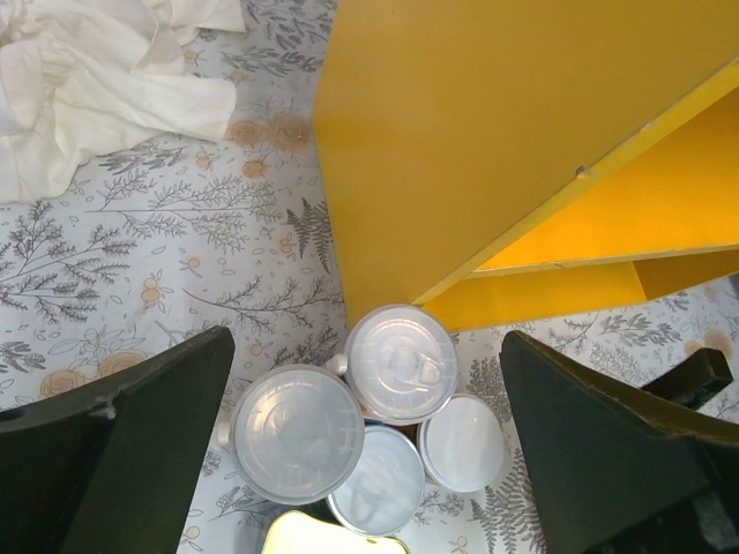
- Which would the camera see as farther away: the spot at 425,351 or the spot at 143,463?
(1) the spot at 143,463
(2) the spot at 425,351
- (2) the spot at 425,351
- camera to the spot at 453,261 distance pls
(1) 0.211 meters
(2) 1.325 meters
(3) 0.389 meters
(4) 0.718 meters
- (1) 0.211 meters
- Estimate how far from the lens the spot at 122,125 is.
(1) 0.653 meters
(2) 0.374 meters
- (2) 0.374 meters
- The spot at 530,509 is how far from the camera?
(1) 0.387 meters
(2) 0.745 meters
- (1) 0.387 meters
- Let me know the depth of the spot at 404,219.
(1) 0.259 meters
(2) 0.130 meters
- (1) 0.259 meters
